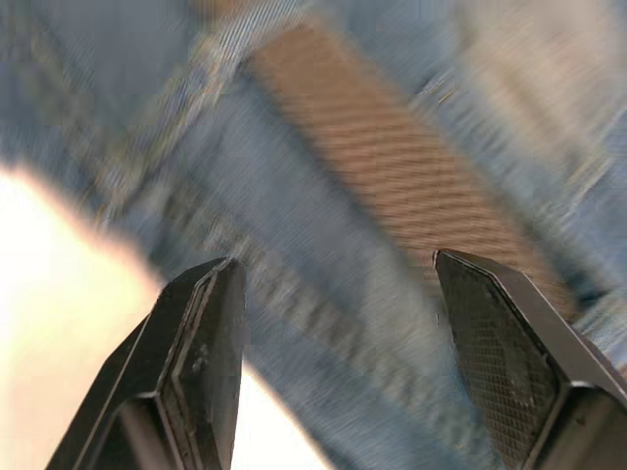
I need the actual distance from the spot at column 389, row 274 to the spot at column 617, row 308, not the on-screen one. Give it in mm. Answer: Close to 96 mm.
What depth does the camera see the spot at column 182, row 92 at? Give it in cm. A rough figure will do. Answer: Roughly 12 cm.
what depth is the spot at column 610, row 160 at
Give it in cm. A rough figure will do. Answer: It's about 17 cm away.
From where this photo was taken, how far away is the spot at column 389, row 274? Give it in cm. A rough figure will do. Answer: Maybe 13 cm.
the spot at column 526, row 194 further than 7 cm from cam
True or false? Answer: True.
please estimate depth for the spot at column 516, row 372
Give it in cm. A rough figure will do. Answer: Depth: 7 cm.
